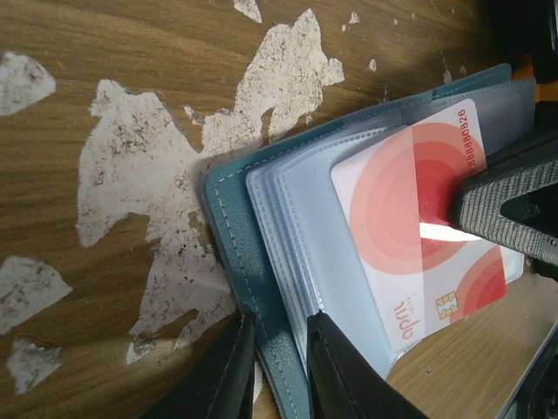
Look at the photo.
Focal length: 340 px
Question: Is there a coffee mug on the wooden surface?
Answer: No, there is no coffee mug in view.

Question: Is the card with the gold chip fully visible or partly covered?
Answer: Partly covered

Question: Guess how far the red-and-white card at pixel (x=410, y=253) is from the lens.
Answer: 12.0 centimetres

Question: What depth would a depth sensor at the camera report for point (x=25, y=185)?
Answer: 6.2 centimetres

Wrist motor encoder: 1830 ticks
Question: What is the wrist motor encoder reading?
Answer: 1830 ticks

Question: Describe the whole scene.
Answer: A blue-teal stitched holder, which looks like a wallet, rests on a brown wood-grain surface with irregular whitish patches. A red and white card is on its pale blue inner part. Dark gripper parts come in from the right and the bottom.

